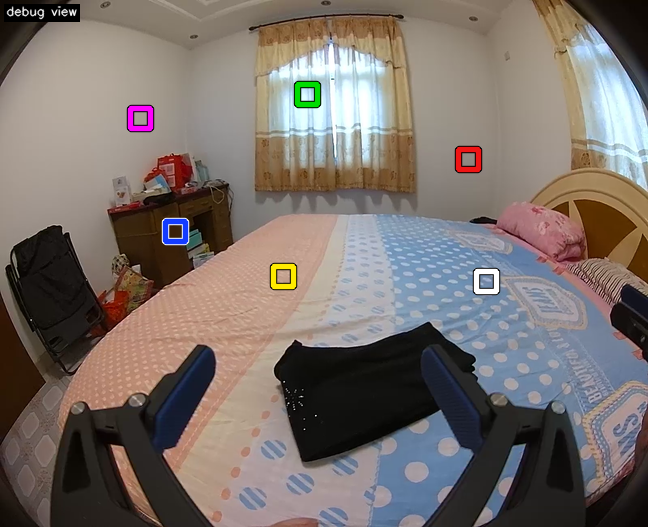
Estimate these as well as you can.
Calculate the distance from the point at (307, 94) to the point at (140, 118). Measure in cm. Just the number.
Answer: 165
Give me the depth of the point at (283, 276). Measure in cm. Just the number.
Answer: 71
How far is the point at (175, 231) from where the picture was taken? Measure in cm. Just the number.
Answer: 171
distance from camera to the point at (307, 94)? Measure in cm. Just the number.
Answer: 190
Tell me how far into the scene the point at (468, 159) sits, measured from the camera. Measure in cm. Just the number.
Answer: 187
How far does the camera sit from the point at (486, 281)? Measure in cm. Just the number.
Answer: 64
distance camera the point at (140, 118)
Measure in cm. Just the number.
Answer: 156
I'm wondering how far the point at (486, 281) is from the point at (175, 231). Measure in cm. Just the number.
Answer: 200
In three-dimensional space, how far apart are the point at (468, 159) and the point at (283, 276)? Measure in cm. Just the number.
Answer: 224
